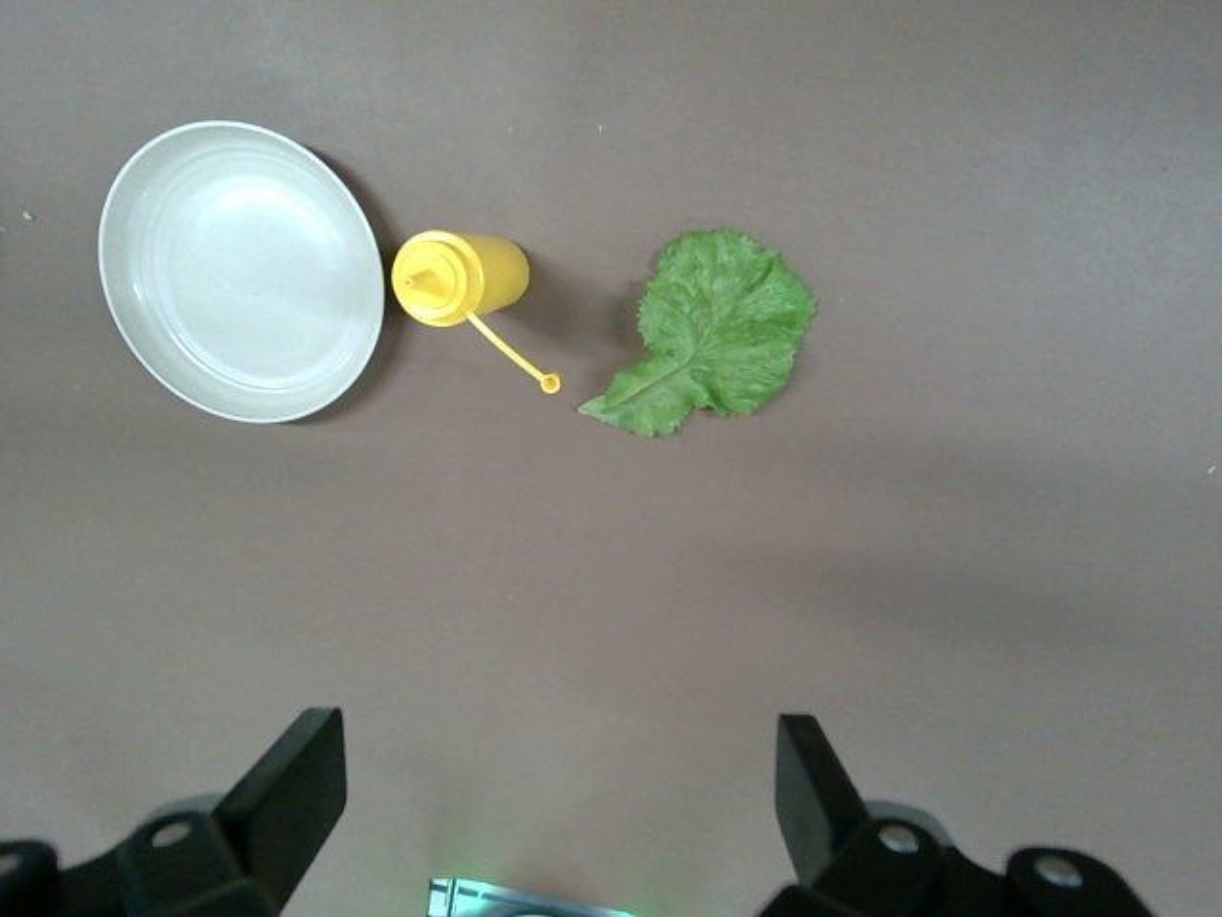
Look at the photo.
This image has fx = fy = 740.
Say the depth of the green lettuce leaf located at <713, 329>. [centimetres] Roughly 49.7 centimetres.
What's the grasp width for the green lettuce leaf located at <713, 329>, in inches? Roughly 4.3 inches.
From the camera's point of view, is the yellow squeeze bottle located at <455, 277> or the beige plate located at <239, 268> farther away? The beige plate.
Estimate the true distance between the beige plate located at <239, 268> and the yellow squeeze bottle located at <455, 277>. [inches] Roughly 9.4 inches.
